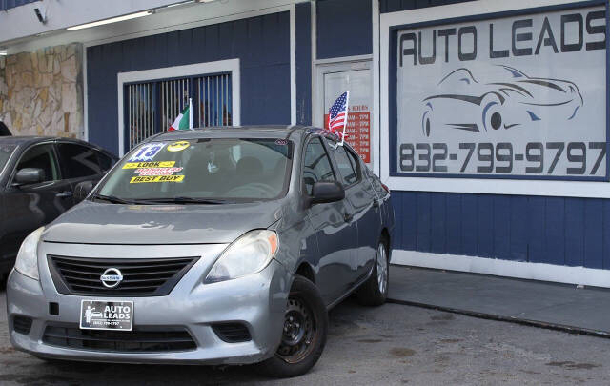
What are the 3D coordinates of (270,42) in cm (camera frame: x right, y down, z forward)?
(-50, -218, 1220)

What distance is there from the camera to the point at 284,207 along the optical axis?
229 inches

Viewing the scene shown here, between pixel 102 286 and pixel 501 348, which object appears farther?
pixel 501 348

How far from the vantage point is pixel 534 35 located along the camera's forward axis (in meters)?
9.36

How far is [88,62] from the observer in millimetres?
15680

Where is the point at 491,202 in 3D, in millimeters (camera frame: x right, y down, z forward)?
(2142, 110, 9672)

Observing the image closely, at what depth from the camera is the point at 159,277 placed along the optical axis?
5074 millimetres

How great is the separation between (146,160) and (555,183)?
467cm

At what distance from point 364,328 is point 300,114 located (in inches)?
206

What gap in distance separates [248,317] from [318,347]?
0.82 m

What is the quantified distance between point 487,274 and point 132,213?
5.27 metres

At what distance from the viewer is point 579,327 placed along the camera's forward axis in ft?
23.1

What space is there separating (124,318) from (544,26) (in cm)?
622

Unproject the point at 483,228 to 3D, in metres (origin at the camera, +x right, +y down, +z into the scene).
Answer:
(2.07, 0.41, 9.74)

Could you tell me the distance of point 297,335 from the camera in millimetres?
5602

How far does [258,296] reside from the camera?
5.07 metres

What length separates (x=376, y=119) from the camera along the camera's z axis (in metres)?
10.8

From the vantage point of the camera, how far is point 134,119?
49.3 ft

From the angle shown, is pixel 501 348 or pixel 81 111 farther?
pixel 81 111

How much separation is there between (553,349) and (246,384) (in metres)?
2.48

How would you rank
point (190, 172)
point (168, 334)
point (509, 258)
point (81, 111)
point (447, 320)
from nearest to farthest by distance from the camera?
point (168, 334) < point (190, 172) < point (447, 320) < point (509, 258) < point (81, 111)

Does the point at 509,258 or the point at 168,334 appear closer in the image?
the point at 168,334

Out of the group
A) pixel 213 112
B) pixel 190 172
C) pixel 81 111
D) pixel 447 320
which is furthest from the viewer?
pixel 81 111
